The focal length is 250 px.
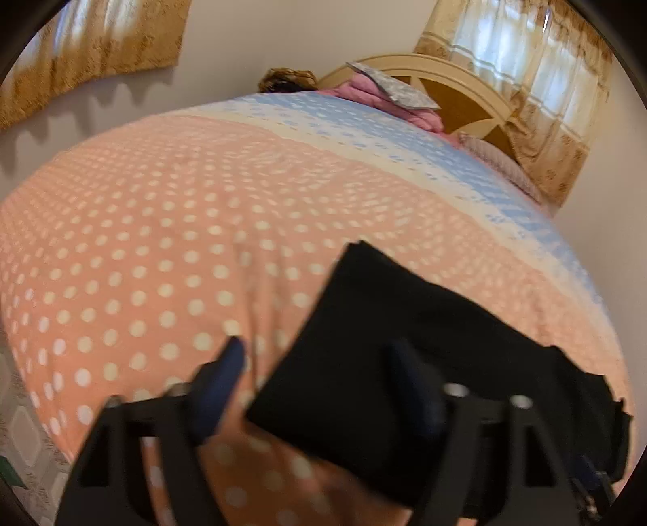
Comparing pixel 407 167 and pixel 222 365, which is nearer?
pixel 222 365

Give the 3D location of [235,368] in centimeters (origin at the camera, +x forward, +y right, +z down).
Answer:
(8.9, -3.2, 3.7)

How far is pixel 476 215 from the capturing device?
0.33 metres

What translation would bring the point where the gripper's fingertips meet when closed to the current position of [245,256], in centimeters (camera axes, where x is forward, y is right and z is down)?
(1.6, -4.2, -4.7)

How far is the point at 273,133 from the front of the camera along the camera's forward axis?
0.33 m

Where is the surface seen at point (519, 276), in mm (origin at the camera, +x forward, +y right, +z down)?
(250, 274, 1)

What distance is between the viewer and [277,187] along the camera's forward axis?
0.22 m

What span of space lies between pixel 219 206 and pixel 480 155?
58.82 inches

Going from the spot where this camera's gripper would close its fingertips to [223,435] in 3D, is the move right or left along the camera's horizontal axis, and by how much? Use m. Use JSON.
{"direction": "left", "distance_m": 0.038}

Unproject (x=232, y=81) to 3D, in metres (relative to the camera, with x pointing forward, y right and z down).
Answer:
(1.149, -0.533, -1.240)

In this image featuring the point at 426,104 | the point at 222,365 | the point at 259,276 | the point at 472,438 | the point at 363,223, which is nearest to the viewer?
the point at 472,438

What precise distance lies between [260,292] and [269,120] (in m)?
0.39

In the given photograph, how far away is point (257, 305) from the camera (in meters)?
0.13

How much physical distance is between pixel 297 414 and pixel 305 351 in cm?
3.0

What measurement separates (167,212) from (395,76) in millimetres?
1703

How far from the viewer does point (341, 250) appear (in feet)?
0.58

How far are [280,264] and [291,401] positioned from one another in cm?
8.3

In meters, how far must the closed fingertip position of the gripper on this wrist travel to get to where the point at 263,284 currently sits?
0.04

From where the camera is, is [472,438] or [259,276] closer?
[472,438]

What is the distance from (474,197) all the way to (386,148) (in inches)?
8.07

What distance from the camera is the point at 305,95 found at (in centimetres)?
79.0

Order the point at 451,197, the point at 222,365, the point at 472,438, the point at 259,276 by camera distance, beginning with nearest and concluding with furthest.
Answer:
the point at 472,438 → the point at 222,365 → the point at 259,276 → the point at 451,197

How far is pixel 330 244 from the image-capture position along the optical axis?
178 millimetres

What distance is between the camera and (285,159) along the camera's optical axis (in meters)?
0.27

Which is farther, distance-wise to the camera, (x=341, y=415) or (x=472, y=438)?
(x=341, y=415)

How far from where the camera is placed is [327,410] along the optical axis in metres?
0.09

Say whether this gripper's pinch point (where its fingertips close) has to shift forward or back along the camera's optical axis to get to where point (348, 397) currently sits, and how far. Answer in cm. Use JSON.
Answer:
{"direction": "back", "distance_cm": 3.4}
